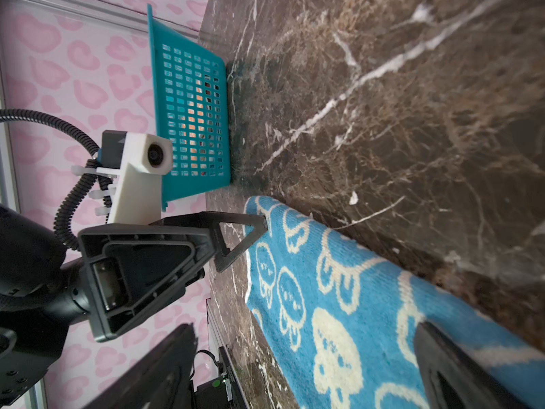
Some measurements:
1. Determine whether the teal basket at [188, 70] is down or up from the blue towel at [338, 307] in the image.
up
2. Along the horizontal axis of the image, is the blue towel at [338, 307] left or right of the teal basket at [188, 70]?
right
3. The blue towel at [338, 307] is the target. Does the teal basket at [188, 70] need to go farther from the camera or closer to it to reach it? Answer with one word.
closer
